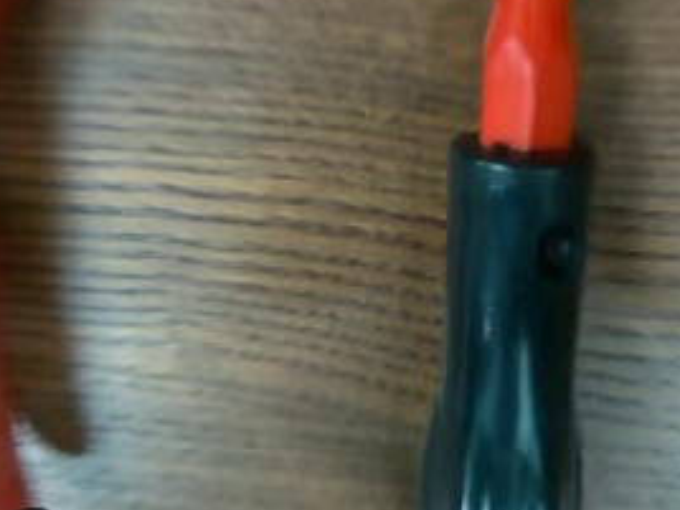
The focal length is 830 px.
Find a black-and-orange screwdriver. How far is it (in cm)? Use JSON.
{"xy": [501, 496], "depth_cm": 10.7}
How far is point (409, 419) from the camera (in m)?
0.128
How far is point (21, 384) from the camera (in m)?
0.128
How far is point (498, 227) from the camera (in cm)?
9.7
